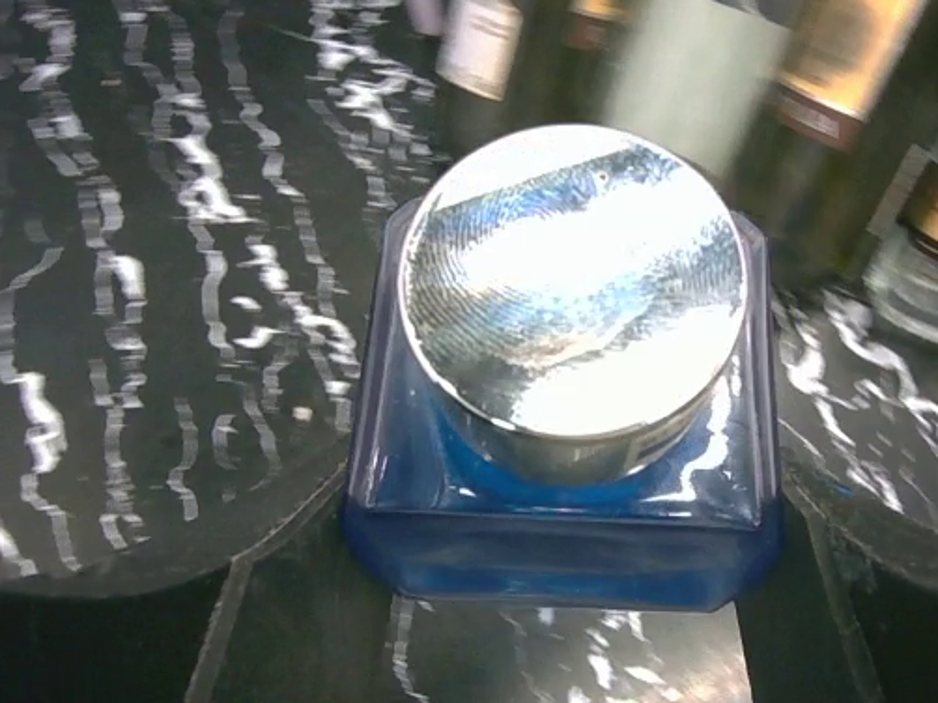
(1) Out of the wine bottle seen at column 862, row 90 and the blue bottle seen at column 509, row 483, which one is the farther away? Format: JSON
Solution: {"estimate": "wine bottle"}
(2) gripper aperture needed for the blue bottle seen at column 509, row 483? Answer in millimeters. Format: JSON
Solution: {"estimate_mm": 60}
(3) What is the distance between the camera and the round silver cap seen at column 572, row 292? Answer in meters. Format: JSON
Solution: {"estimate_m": 0.084}
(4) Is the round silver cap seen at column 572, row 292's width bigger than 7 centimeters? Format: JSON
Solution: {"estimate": false}
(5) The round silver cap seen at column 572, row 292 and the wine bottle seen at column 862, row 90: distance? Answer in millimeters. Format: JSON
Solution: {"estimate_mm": 284}
